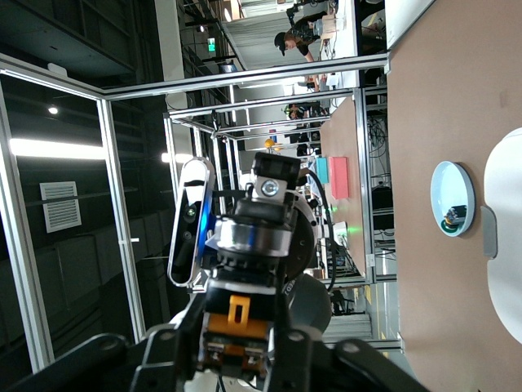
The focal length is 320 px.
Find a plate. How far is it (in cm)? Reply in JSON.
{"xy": [452, 185], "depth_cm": 74.0}
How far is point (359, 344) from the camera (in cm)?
10.8
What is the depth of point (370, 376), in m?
0.095
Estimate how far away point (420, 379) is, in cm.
110.0
